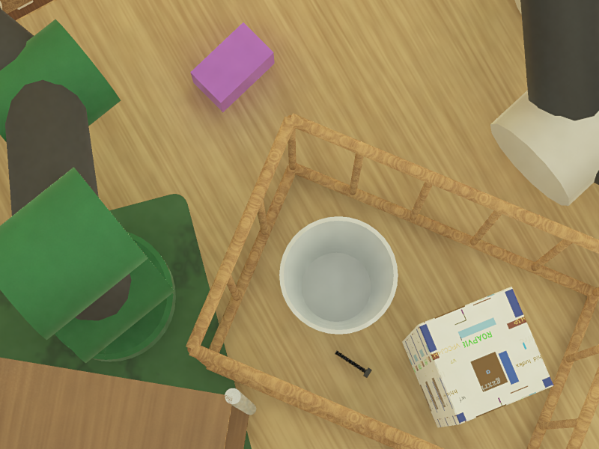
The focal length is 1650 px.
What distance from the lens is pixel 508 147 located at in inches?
47.87

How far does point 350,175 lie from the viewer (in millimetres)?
1299

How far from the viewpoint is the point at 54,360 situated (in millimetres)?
1278

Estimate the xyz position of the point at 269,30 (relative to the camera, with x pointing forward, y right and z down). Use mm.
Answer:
(1315, -24, -155)

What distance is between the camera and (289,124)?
1.10 metres

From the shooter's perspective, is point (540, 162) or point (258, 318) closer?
point (540, 162)

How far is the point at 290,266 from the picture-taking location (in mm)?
1218

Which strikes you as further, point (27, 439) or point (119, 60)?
point (119, 60)

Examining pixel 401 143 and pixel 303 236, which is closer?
pixel 303 236

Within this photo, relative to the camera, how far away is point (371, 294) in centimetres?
127.6

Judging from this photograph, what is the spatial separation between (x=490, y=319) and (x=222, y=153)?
0.30 metres

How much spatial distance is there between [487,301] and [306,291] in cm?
21.8

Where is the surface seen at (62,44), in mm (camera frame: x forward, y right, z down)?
(1159, -167, -127)

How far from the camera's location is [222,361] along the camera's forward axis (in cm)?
107.7

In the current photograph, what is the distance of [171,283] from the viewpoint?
4.113ft

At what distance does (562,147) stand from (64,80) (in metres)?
0.35

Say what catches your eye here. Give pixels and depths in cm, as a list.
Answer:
- box (476, 359): 109.3 cm
- block (233, 66): 127.4 cm

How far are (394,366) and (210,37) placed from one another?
11.77 inches
